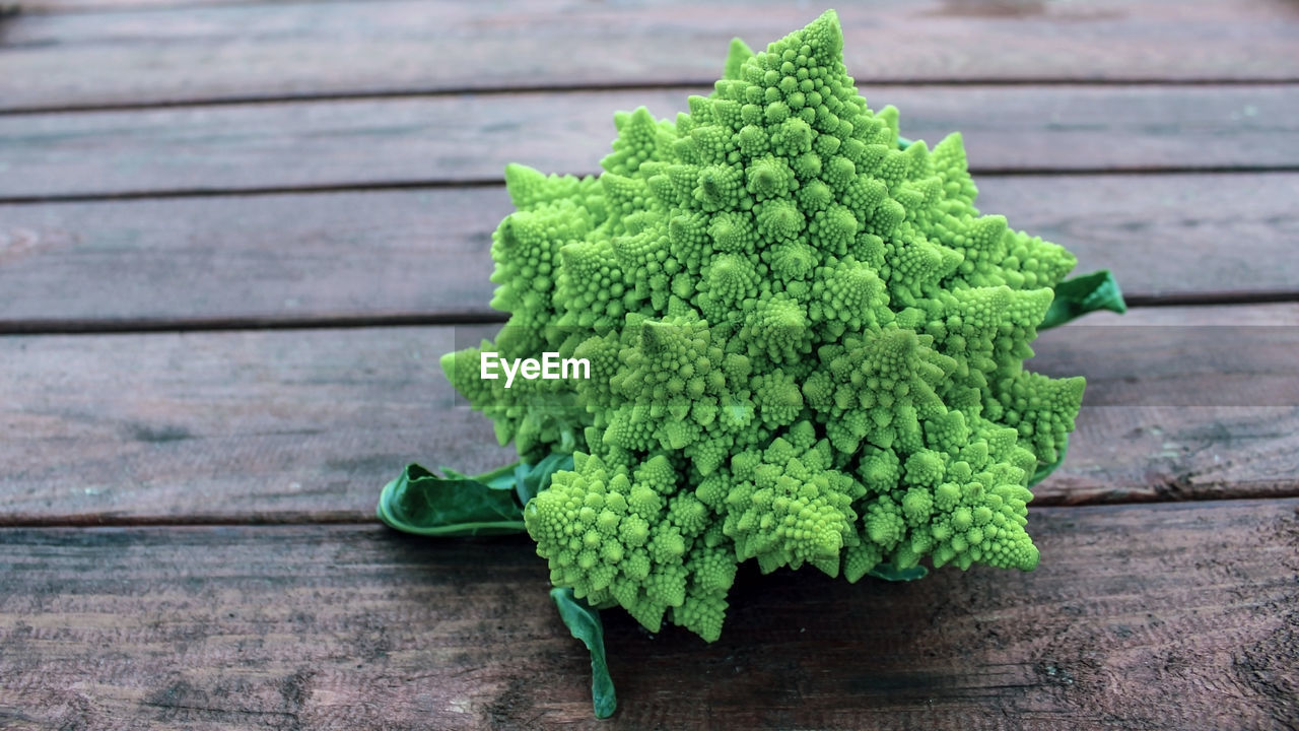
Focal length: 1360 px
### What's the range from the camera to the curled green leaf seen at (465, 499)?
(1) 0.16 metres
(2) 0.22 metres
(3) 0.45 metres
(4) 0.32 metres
4

